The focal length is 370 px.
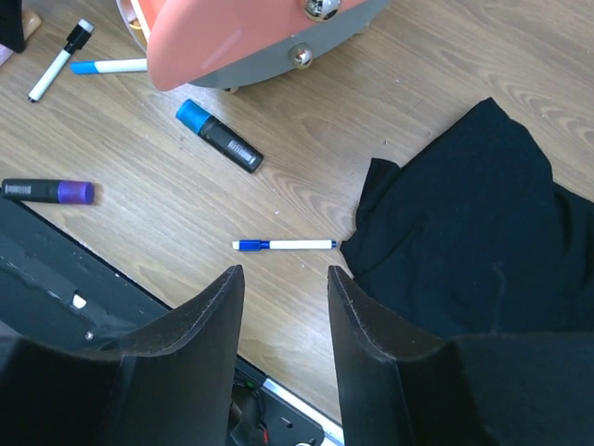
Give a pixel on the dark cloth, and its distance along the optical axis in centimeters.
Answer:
(464,233), 37.1 centimeters

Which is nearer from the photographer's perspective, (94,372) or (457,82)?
(94,372)

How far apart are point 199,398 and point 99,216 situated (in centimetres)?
39.4

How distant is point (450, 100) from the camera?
0.39 meters

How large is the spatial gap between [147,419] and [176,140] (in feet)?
1.27

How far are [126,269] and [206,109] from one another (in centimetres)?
20.3

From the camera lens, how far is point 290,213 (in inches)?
15.81

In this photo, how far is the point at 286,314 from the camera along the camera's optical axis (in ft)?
1.32

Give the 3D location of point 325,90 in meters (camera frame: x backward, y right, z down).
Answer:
(-0.400, 0.028, -0.147)

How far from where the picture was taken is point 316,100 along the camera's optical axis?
0.40m

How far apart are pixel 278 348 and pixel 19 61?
448 mm

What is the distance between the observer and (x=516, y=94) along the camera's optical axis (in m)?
0.39

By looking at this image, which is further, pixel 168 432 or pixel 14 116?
pixel 14 116

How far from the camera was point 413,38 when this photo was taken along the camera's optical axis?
0.39 m

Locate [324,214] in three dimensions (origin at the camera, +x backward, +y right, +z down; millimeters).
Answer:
(-399, 27, -12)

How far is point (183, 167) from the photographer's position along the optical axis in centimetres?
40.9

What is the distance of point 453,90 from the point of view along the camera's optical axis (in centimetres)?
39.1

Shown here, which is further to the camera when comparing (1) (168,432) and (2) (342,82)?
(2) (342,82)
